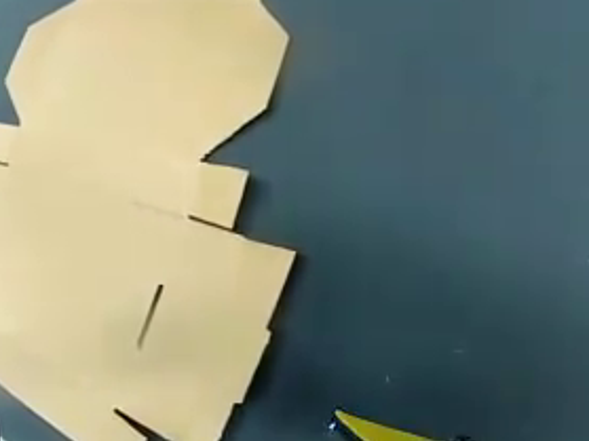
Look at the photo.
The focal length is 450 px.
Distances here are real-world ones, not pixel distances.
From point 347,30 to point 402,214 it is thirteen centimetres.
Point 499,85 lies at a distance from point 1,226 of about forty centimetres.
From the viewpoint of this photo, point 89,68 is thirty-three centimetres away.
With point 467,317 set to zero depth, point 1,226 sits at nine centimetres.
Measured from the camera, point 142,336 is twenty-seven centimetres away.
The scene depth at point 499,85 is twenty-six centimetres.
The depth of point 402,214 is twenty-six centimetres.
